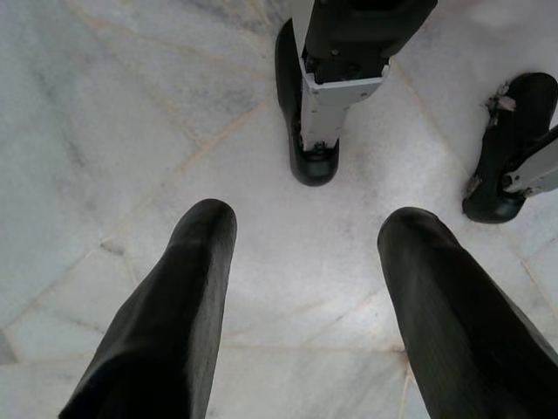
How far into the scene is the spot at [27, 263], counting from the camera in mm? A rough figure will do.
488 mm.
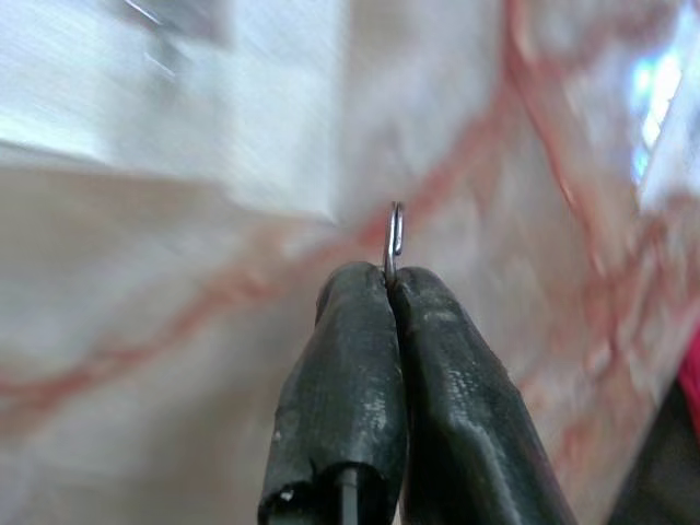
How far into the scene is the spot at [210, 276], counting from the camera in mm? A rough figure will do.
124 mm.
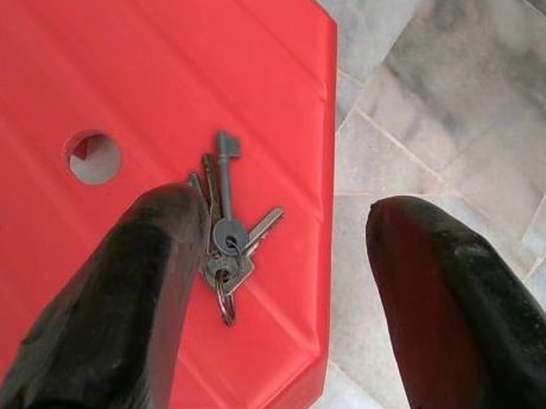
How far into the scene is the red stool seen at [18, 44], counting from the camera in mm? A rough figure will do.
262 mm.
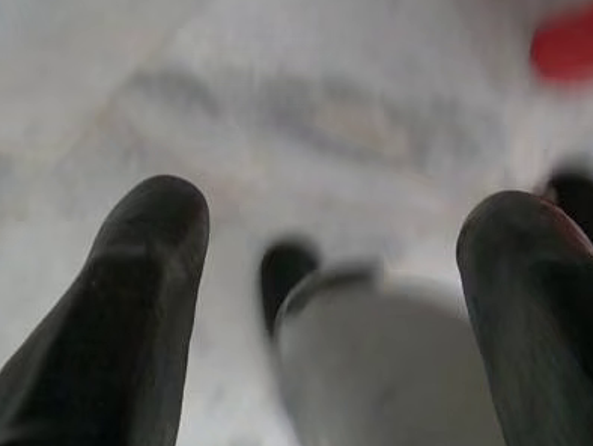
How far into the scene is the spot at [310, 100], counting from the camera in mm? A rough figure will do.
606 mm.
